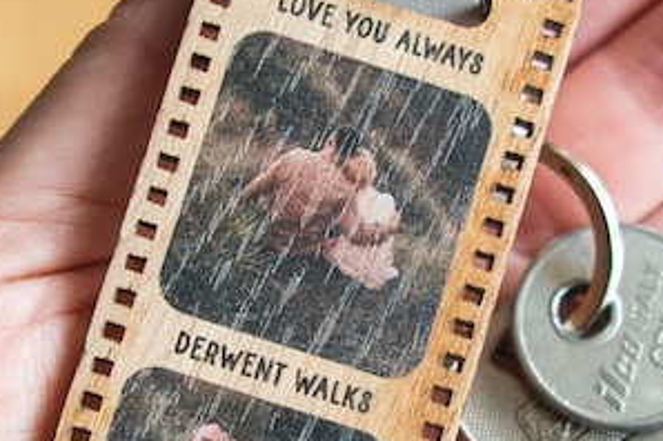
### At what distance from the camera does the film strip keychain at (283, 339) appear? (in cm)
27.2 cm

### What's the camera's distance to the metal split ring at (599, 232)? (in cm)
29.6 cm

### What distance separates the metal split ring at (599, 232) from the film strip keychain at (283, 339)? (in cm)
4.4 cm

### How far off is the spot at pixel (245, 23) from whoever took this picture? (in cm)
27.5 cm

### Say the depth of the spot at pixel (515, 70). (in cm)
27.5 cm

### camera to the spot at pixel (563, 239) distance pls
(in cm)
30.2 cm

